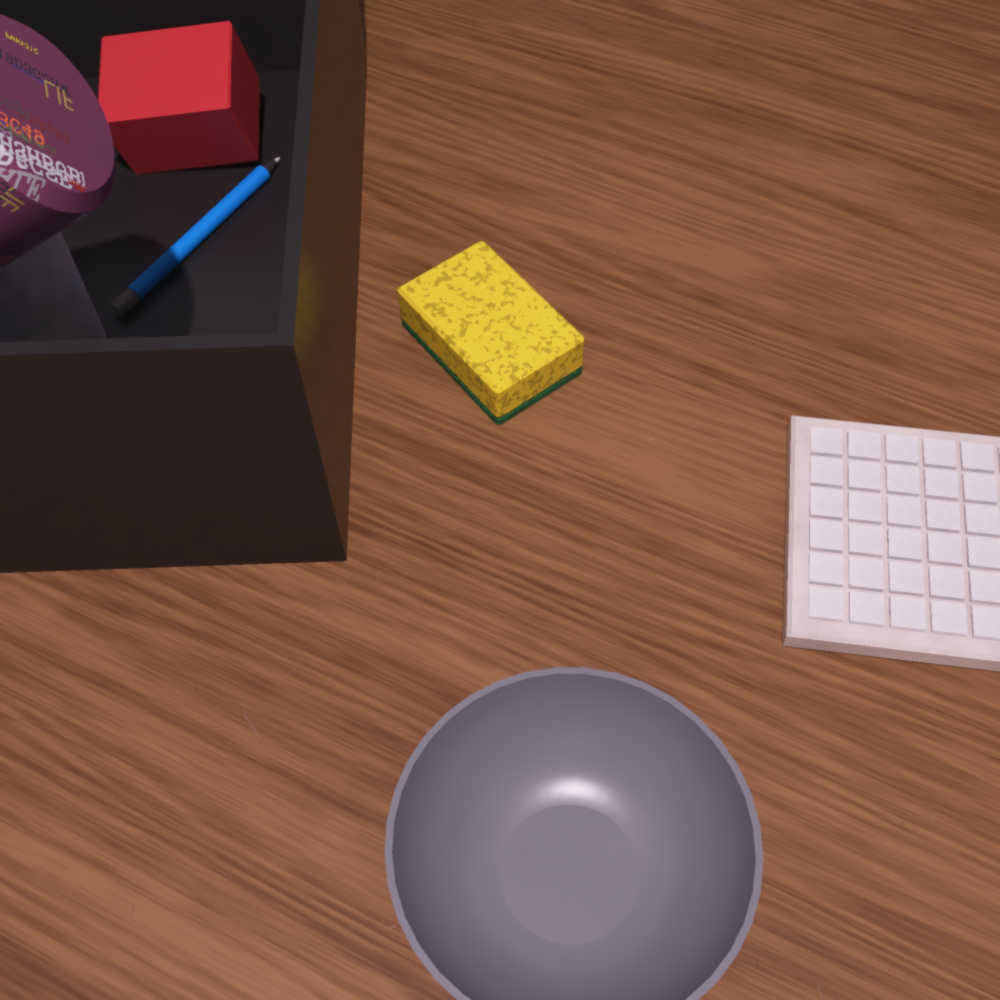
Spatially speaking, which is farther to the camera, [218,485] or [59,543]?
[59,543]

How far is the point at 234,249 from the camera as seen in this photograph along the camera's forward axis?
0.737m

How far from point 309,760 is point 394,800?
7.7 cm

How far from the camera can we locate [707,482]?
64.7 cm

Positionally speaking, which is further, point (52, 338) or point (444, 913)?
point (52, 338)

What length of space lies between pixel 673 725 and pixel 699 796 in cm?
3.2

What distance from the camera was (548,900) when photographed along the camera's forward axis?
530mm

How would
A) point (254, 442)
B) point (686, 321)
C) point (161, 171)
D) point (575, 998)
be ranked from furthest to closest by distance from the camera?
point (161, 171), point (686, 321), point (254, 442), point (575, 998)

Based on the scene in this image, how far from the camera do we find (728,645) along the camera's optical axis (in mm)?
597

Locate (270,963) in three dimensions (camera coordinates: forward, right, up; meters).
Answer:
(0.522, -0.097, -0.195)

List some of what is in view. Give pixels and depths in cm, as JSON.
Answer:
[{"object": "bowl", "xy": [573, 844], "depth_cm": 54.2}, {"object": "block", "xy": [180, 97], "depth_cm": 71.8}]

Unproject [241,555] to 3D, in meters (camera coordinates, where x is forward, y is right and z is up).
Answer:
(0.617, -0.129, -0.028)

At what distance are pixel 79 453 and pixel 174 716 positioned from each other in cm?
13.3

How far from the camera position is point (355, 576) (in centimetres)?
62.0

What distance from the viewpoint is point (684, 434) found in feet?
2.176

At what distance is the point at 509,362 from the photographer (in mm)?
652

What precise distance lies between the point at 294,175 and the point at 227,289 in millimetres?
202

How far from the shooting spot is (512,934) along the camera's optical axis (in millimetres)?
522
